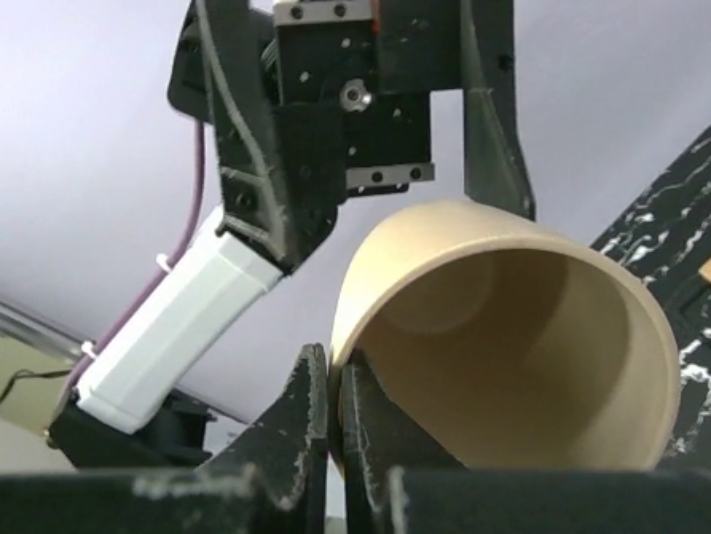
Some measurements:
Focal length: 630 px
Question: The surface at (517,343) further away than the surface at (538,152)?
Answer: nope

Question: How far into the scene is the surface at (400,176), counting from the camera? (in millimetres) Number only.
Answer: 311

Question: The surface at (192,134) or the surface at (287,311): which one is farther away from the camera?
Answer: surface at (287,311)

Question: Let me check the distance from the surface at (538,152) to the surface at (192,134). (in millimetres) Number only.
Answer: 405

